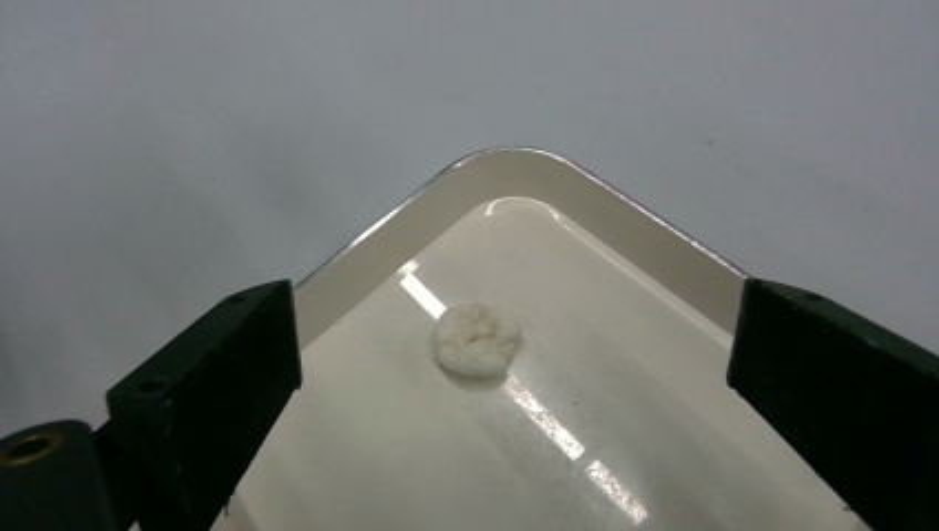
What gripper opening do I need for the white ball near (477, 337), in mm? About 23mm
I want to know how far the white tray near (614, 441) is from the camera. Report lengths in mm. About 126mm
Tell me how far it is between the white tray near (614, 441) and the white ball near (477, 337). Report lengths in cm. About 4.5cm
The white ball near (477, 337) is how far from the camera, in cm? About 13.5cm
